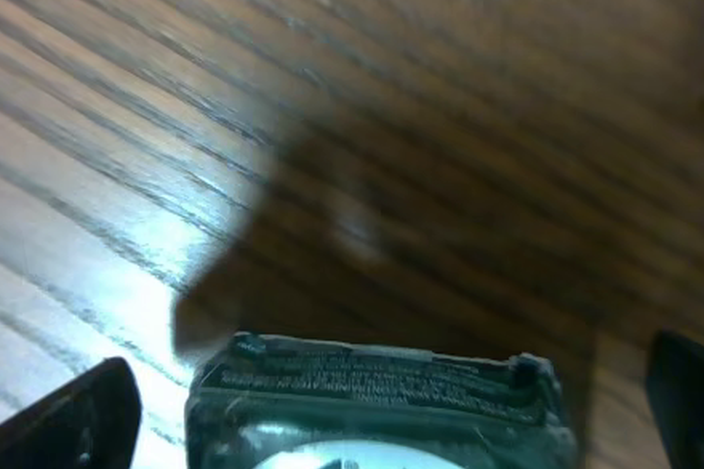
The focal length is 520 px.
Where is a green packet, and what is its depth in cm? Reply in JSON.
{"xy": [322, 416], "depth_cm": 8.0}
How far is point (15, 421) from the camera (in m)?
0.070
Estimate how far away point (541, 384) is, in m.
0.091
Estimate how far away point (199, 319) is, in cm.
10.5
